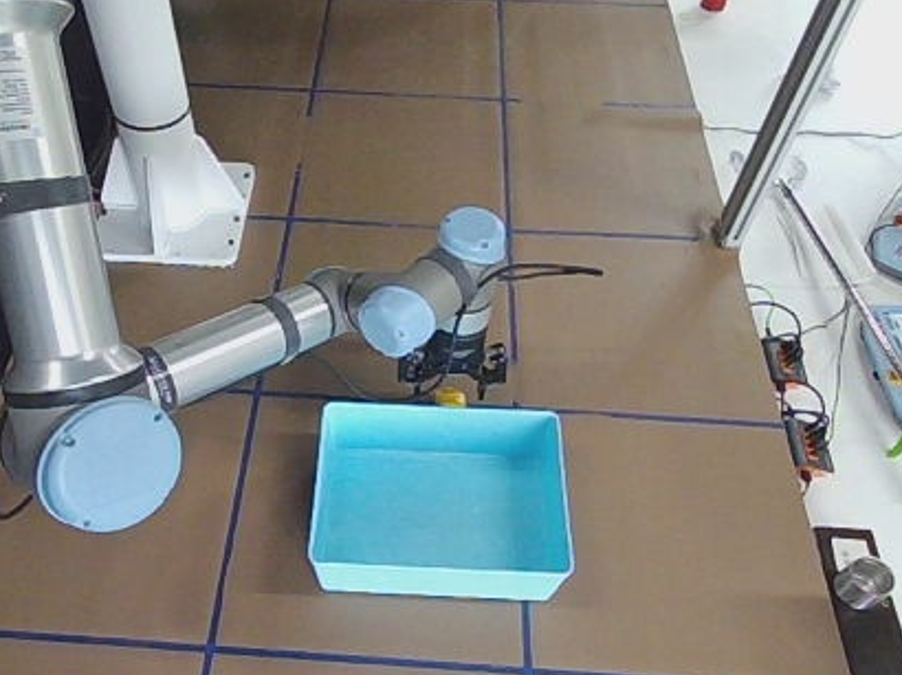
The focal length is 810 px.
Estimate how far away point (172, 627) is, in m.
1.03
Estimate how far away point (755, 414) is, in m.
1.23
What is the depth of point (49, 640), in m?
1.03
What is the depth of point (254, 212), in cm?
149.0
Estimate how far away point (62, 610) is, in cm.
105.5
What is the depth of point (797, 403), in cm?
136.2
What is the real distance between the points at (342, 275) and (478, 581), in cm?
41.7
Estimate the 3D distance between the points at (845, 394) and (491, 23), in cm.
112.9
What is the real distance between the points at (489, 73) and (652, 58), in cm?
36.3
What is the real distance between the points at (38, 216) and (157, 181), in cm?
78.3
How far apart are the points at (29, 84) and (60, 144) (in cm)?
4.4
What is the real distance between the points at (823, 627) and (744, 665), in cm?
12.6
